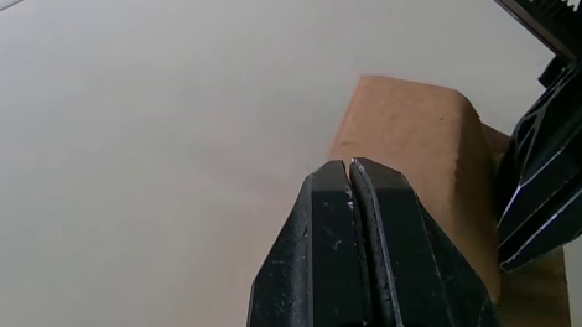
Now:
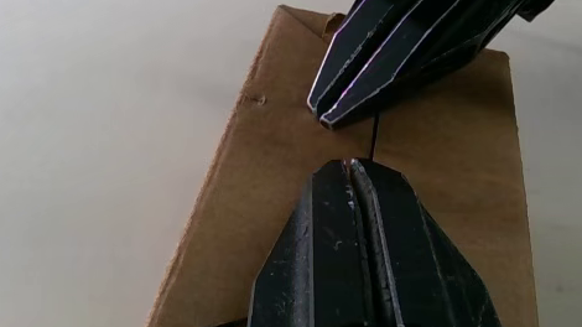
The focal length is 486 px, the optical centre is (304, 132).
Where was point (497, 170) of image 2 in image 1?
moved
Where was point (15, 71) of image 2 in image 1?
[57, 78]
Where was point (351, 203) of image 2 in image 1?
on the gripper
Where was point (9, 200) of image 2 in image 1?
[47, 201]
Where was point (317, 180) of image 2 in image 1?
on the gripper
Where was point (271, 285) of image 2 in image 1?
on the gripper
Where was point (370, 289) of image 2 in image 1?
on the gripper
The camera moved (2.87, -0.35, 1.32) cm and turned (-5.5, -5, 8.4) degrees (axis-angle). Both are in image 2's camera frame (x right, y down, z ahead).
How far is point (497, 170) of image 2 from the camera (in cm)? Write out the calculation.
Match in image 1: it moved, so can't triangulate
Estimated depth: about 11.3 cm
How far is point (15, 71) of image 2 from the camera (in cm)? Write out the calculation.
Match in image 1: (57, 78)
Lens distortion: small
Corrected for the turn = (57, 78) rotated by (5.5, 5, -8.4) degrees = (97, 66)
Disparity in x = 97 - 15 = 82 px
Pixels from centre = 97 - 304 = -207 px
Depth = (focal length * move right - pixels from centre * move ahead) / disparity = (486 * 2.87 - (-207) * 1.32) / 82 = (1394.82 - (-273.24)) / 82 = 1668.06 / 82 = 20.3 cm
